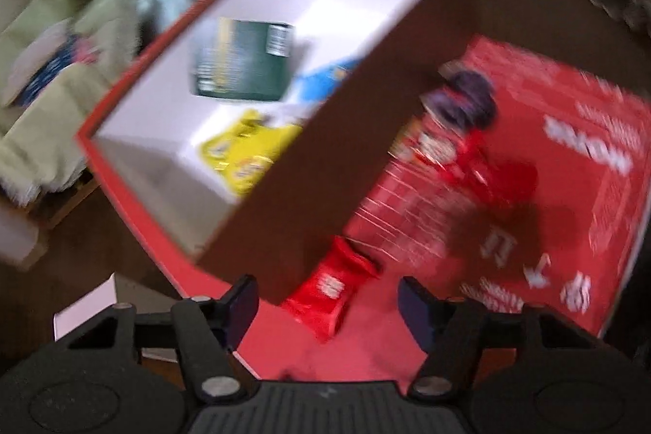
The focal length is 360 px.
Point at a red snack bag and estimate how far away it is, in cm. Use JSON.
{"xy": [316, 304], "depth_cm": 27.1}
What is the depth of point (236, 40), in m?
0.366
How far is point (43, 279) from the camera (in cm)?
144.8
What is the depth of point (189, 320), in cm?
8.6
